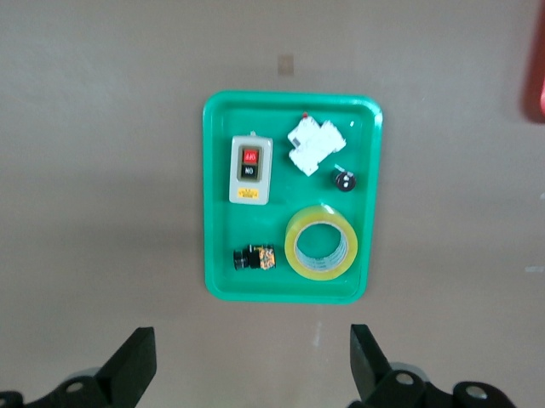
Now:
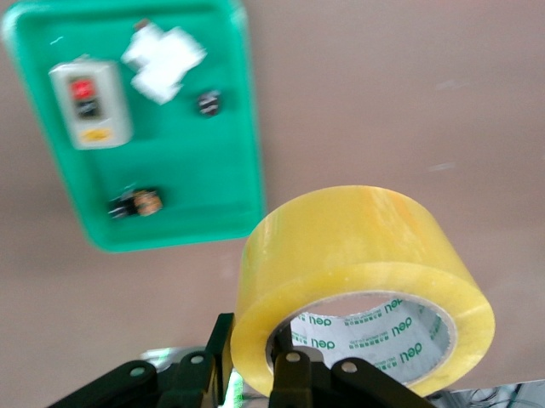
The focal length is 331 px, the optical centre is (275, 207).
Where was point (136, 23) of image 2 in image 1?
[297, 114]
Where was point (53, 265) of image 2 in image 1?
[160, 304]
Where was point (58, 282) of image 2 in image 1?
[158, 322]
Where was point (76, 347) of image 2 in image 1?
[149, 394]
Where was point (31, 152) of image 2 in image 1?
[181, 201]
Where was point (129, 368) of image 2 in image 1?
on the gripper
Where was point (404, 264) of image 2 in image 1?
out of view
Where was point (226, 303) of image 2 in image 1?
[307, 373]
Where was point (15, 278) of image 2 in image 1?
[123, 311]
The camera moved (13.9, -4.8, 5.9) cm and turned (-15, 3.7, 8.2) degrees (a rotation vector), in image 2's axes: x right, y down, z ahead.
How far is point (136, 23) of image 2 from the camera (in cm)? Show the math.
In image 1: (297, 114)
Lens distortion: small
Corrected for the turn = (297, 114) rotated by (15, -3.7, -8.2) degrees = (255, 10)
Disparity in x = 255 − 136 = 119 px
Pixels from centre = 255 − 275 = -20 px
Depth = (focal length × move right − pixels from centre × move ahead) / disparity = (331 × 13.9 − (-20) × 5.9) / 119 = (4600.9 − (-118)) / 119 = 4718.9 / 119 = 39.7 cm
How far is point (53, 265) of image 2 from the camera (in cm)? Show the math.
In image 1: (160, 304)
Lens distortion: small
Corrected for the turn = (160, 304) rotated by (15, -3.7, -8.2) degrees = (150, 232)
Disparity in x = 150 − 53 = 97 px
Pixels from centre = 150 − 275 = -125 px
Depth = (focal length × move right − pixels from centre × move ahead) / disparity = (331 × 13.9 − (-125) × 5.9) / 97 = (4600.9 − (-737.5)) / 97 = 5338.4 / 97 = 55.0 cm
